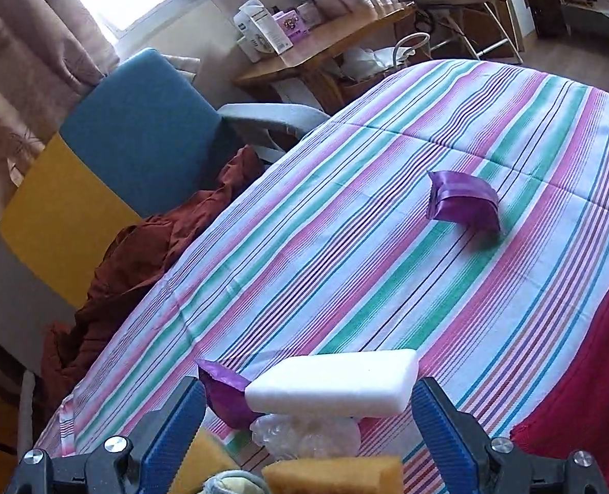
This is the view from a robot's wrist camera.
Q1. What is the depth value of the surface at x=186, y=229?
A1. About 19.9 inches from the camera.

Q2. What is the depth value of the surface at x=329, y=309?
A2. About 9.6 inches from the camera.

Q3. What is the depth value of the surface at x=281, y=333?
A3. About 10.0 inches from the camera.

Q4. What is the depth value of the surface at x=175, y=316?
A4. About 13.7 inches from the camera.

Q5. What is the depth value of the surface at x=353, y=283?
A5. About 9.7 inches from the camera.

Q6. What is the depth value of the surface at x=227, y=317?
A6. About 11.8 inches from the camera.

